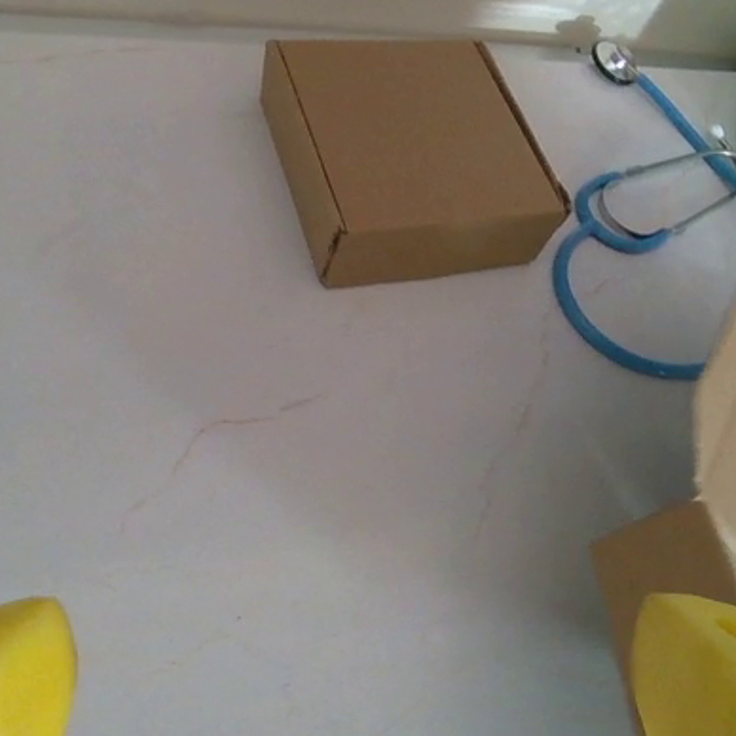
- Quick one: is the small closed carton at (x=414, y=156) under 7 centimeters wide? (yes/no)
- no
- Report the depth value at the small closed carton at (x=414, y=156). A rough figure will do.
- 44 centimeters
